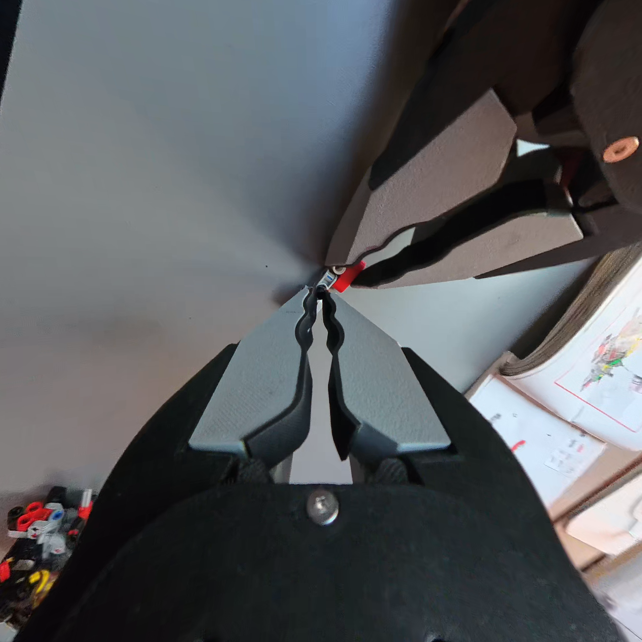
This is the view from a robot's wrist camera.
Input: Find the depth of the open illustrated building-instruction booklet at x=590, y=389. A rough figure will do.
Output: roughly 9 inches
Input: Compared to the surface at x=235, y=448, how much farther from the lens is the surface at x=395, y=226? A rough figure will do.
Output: roughly 2 inches
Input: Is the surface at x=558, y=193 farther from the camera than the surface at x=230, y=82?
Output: no
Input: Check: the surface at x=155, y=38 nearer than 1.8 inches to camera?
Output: no
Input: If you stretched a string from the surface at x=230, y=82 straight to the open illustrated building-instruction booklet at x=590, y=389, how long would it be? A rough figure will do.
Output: roughly 13 inches
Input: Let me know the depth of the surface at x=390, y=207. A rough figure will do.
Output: roughly 4 inches
